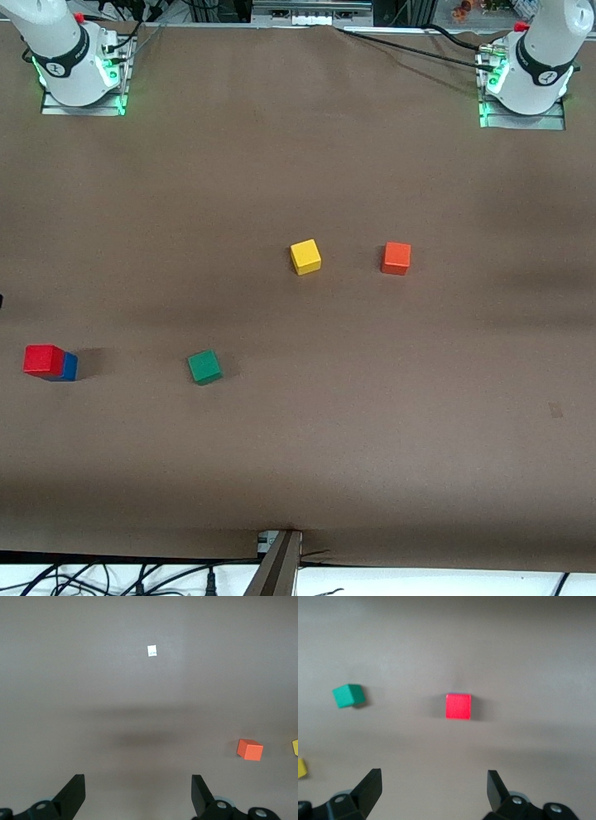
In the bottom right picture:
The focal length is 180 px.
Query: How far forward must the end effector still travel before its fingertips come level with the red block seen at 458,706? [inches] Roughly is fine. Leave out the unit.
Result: 9
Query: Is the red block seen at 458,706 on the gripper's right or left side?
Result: right
